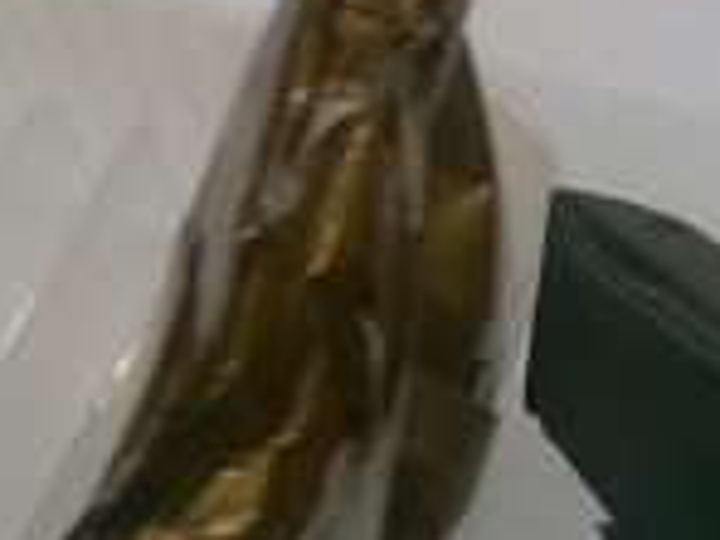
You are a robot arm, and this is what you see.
Input: Camera-to-spot at (x=7, y=488) range? Answer in m.
Output: 0.247 m
Input: Tell me the distance between the crinkled gold foil packet @ (x=342, y=352) and the spot at (x=576, y=518). Answer in m.
Output: 0.161 m
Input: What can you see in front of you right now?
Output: I see a blurry close-up of a crinkled, shiny gold-brown wrapper against whitish surfaces, with a dark greenish object on the right.
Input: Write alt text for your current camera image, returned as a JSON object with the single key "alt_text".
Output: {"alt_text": "Blurry close-up of a crinkled, shiny gold-brown wrapper against a pale background, with a dark object at the right edge."}
Input: Distance of the crinkled gold foil packet @ (x=342, y=352) from the lens? Answer in m.
Output: 0.088 m
Input: Judging by depth only, is the spot at (x=2, y=70) nearer to the viewer than the spot at (x=702, y=430)? (Y/N)
Output: N
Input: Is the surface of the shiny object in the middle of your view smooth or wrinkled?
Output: Wrinkled and creased
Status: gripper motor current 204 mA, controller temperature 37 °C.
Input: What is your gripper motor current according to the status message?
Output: The gripper motor current is 204 mA.
